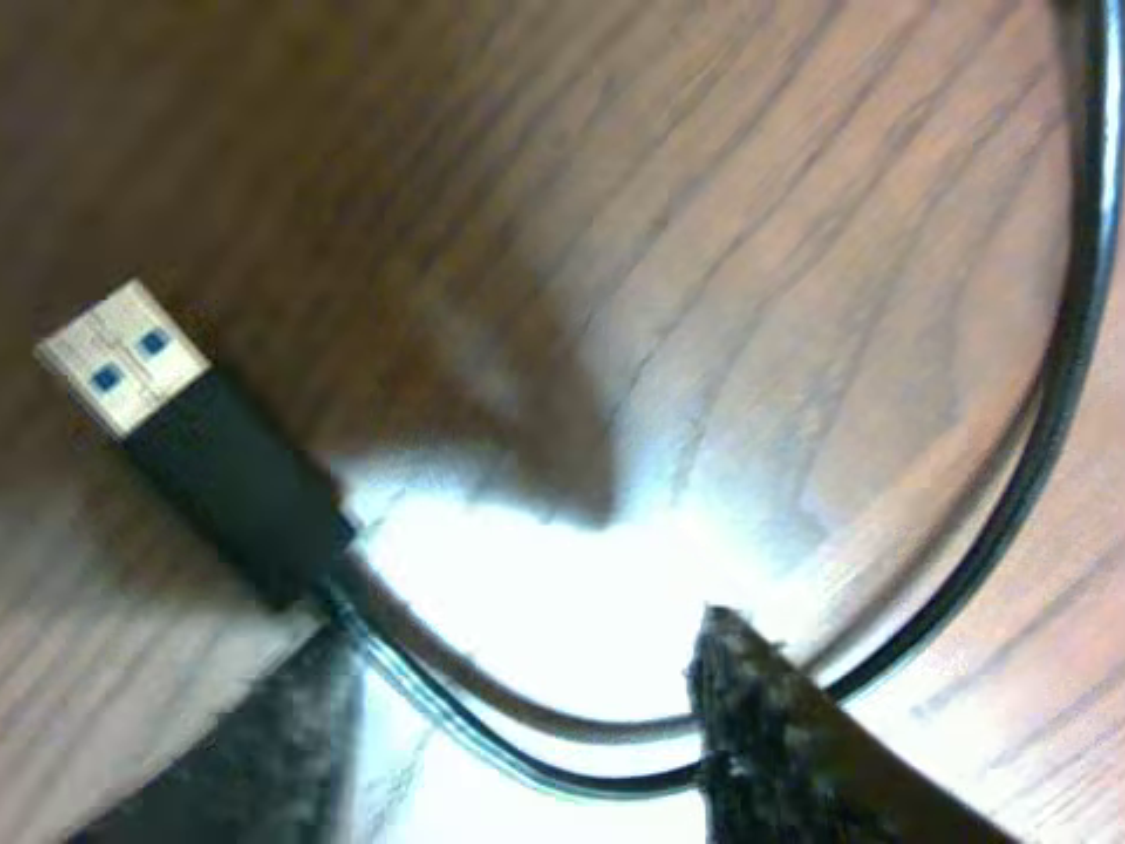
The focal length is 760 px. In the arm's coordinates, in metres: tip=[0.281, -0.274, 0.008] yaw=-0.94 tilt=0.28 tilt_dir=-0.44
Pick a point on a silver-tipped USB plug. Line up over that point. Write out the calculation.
Silver-tipped USB plug: pixel (120, 364)
Spot straight below the gripper: (479, 620)
Error right in the picture ≈ -0.042 m
Error up in the picture ≈ 0.042 m
Picture right, in the arm's axes = (cos(yaw), sin(yaw)) = (cos(-0.94), sin(-0.94)) = (0.590, -0.808)
Picture up, in the arm's axes = (-sin(yaw), cos(yaw)) = (0.808, 0.590)
Move = error right × picture right + error up × picture up = -0.042 × (0.590, -0.808) + 0.042 × (0.808, 0.590) = (0.009, 0.059) m
Goal = tip + move = (0.281, -0.274) + (0.009, 0.059) = (0.290, -0.215) m
Length of the move = √(0.009² + 0.059²) = 0.060 m
Lined up before the move (within 0.02 m)? 0.060 ≥ 0.02, so no
